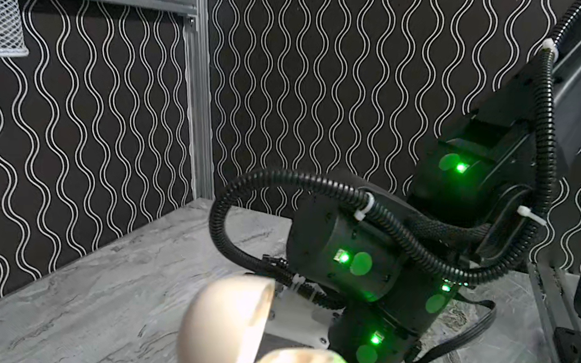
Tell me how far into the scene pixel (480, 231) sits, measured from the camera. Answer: 23.2 cm
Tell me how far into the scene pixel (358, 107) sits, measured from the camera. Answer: 76.0 cm
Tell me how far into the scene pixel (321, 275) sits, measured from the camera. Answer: 23.3 cm
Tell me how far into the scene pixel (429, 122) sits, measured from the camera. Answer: 70.2 cm
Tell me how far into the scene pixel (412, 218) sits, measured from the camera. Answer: 23.4 cm
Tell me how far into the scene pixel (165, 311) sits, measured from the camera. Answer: 52.4 cm
